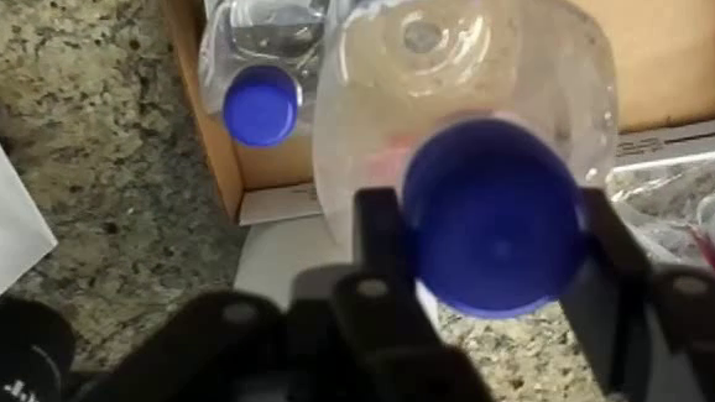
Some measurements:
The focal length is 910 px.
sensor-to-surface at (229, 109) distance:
13.9 inches
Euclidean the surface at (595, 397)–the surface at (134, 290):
13.6 inches
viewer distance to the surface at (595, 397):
26.7 inches
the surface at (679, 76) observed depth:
22.1 inches
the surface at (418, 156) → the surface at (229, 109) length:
7.7 inches
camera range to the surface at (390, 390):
3.9 inches
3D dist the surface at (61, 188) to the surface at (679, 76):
16.0 inches
